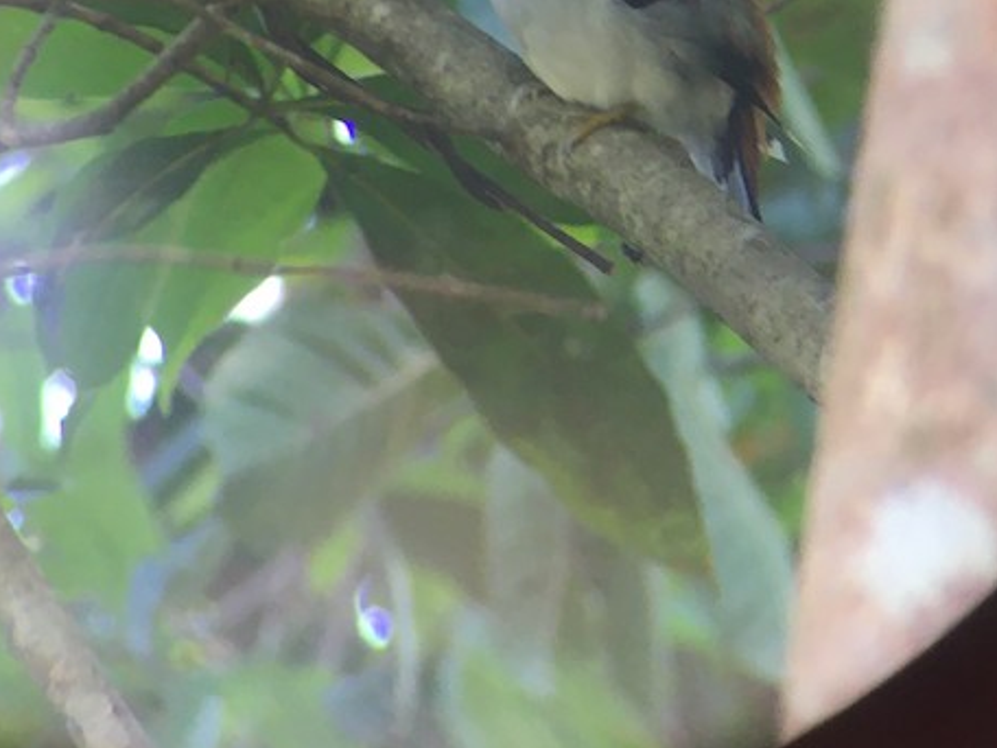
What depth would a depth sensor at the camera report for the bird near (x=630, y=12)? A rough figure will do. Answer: 76 cm
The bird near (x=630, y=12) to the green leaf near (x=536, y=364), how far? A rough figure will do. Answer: 11 cm
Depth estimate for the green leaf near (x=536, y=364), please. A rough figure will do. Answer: 73 cm
